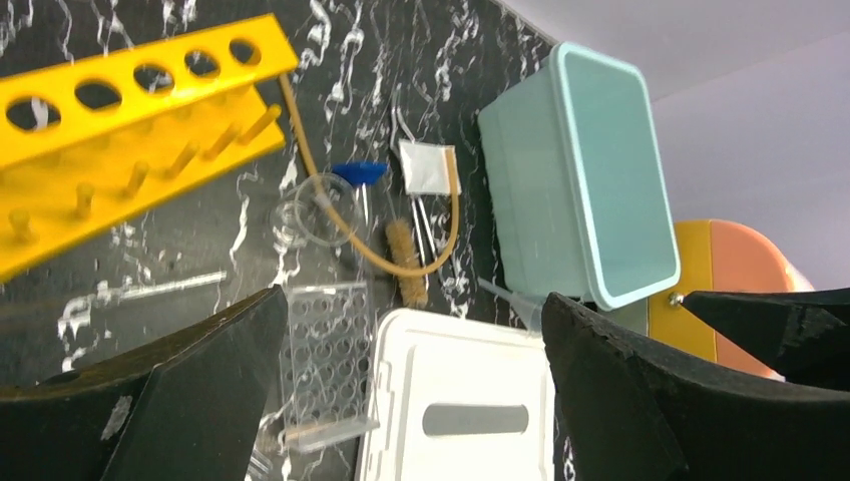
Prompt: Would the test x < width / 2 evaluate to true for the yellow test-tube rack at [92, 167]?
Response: yes

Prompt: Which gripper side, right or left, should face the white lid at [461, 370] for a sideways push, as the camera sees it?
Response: right

